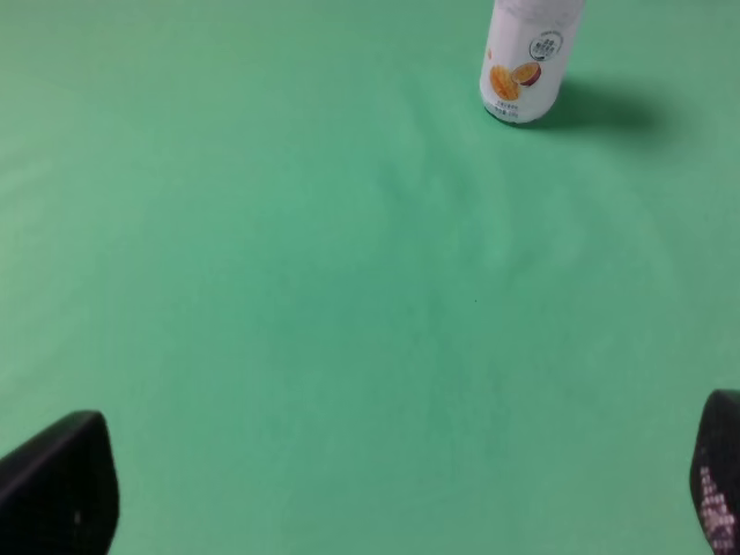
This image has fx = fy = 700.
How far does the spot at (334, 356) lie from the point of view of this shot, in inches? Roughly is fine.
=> Roughly 15 inches.
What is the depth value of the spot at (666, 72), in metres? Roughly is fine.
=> Roughly 0.48 metres.
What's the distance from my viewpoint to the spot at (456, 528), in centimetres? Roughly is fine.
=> Roughly 33 centimetres.
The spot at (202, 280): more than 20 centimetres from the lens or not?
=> Yep.
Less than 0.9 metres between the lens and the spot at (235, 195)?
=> Yep.
